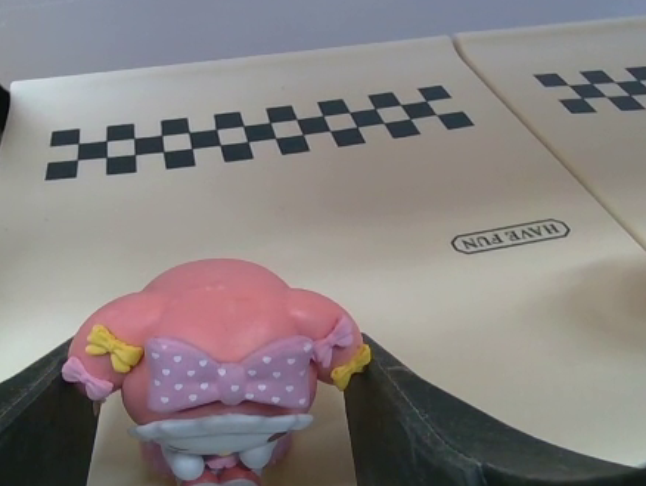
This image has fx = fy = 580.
Compute the distance between the fingertips and the pink round toy at pixel (217, 355). (in centimeters)

4.2 centimeters

